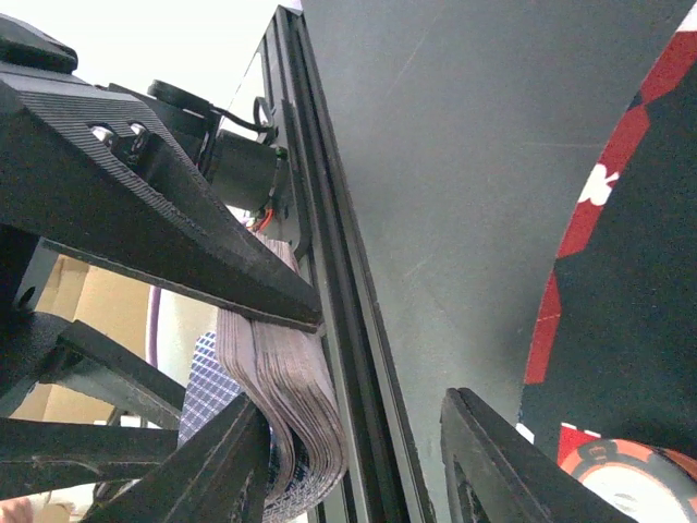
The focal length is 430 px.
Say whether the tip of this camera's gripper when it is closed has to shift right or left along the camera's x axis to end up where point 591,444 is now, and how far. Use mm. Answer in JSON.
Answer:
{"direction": "right", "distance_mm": 68}

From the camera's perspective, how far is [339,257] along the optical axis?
29.3cm

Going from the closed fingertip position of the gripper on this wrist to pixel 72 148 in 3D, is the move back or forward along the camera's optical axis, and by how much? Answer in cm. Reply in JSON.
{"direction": "back", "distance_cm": 2.7}

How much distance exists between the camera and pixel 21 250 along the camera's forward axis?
0.114m

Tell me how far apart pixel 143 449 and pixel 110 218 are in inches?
2.59

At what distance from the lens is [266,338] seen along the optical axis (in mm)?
96

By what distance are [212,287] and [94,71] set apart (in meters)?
0.655

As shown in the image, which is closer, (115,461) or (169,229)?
(169,229)

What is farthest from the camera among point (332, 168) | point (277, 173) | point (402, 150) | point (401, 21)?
point (277, 173)

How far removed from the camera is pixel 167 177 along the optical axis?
11.5 cm

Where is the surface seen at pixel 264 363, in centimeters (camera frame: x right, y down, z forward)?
(-1.7, 2.1, 9.1)

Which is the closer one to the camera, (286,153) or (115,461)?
(115,461)

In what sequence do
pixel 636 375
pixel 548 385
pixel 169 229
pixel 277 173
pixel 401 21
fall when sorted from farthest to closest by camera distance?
pixel 277 173 → pixel 401 21 → pixel 548 385 → pixel 636 375 → pixel 169 229

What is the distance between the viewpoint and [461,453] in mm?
80

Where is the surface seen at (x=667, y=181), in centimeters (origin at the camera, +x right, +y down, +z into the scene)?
(10.0, -2.5, 13.1)

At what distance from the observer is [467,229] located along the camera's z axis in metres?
0.200

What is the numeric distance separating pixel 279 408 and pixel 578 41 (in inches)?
7.11

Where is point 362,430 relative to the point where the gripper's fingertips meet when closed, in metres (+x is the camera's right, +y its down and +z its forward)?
(0.007, 0.058, 0.134)

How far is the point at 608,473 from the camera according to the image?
0.115 meters

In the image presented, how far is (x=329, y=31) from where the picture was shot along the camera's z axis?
15.72 inches

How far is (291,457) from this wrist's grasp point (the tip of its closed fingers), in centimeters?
1.7

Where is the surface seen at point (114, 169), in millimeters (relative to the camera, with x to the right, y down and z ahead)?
(-41, -17, 75)

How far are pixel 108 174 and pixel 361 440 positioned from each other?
0.645 ft

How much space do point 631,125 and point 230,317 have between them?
145mm

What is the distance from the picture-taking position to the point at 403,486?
7.83 inches

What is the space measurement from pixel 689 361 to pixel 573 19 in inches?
5.55

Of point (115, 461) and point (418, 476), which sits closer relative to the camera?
point (115, 461)
